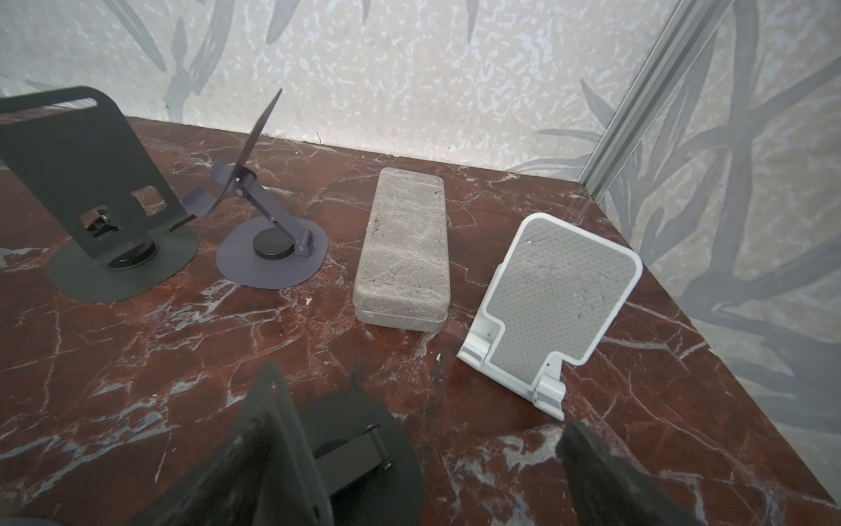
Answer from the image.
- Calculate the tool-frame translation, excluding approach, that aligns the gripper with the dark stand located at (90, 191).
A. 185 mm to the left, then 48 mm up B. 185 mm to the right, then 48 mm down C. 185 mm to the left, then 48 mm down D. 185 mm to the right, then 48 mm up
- A. 185 mm to the left, then 48 mm up
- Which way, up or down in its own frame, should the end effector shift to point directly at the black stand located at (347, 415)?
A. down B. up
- A. down
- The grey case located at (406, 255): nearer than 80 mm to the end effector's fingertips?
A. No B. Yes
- A. No
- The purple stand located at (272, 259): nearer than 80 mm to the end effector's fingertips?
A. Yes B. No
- B. No
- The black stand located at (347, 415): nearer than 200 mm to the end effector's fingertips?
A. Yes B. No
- A. Yes
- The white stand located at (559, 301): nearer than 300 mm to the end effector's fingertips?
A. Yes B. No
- A. Yes
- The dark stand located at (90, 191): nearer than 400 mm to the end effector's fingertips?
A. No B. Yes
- B. Yes
